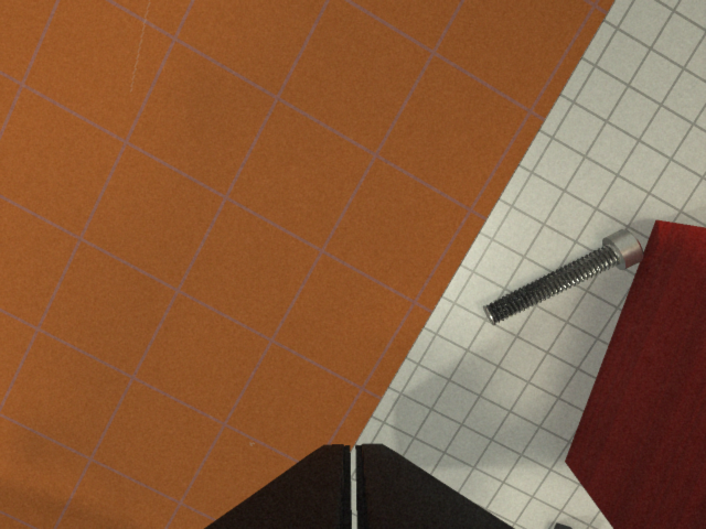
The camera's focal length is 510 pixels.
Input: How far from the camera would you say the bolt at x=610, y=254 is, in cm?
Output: 10.5 cm.
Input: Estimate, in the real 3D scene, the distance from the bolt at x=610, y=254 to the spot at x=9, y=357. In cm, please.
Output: About 13.5 cm.
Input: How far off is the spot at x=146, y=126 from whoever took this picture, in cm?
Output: About 10.6 cm from the camera.
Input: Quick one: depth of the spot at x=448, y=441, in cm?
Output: About 11.8 cm.
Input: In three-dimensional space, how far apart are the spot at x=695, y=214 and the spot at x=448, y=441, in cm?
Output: Estimated: 7.4 cm.
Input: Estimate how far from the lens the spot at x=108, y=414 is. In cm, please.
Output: Estimated at 11.8 cm.
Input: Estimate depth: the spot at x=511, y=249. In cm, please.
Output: Its depth is about 11.0 cm.
